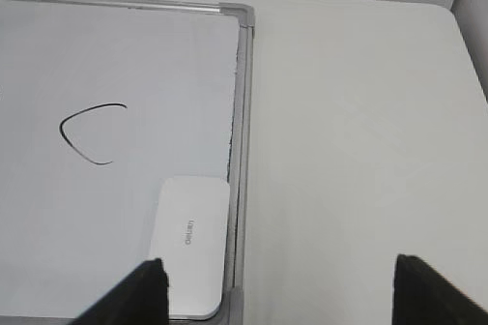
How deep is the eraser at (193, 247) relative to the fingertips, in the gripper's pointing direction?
23.8 cm.
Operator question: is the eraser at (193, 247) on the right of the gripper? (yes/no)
No.
